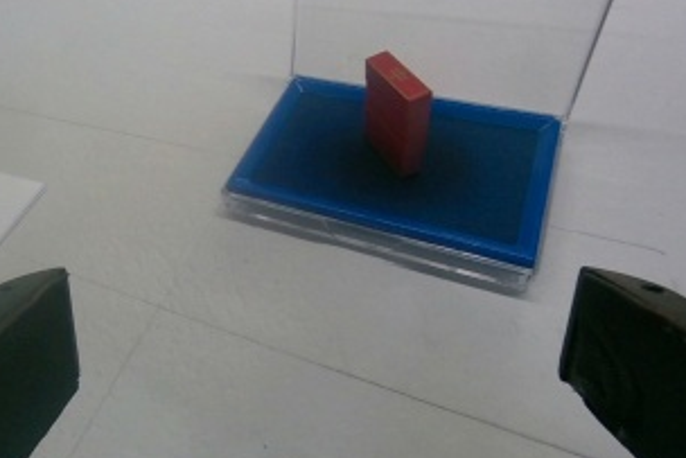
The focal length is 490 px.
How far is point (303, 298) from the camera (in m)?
0.206
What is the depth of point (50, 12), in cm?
38.1
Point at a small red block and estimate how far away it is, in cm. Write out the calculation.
Pixel: (398, 111)
Edge pixels: (399, 62), (399, 174)
Size in pixels = 174 − 62 = 112 px
True size ≈ 4.6 cm
Distance from the camera = focal length × true size ÷ size in pixels = 490 × 4.6 ÷ 112 = 20.1 cm
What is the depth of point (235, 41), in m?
0.321
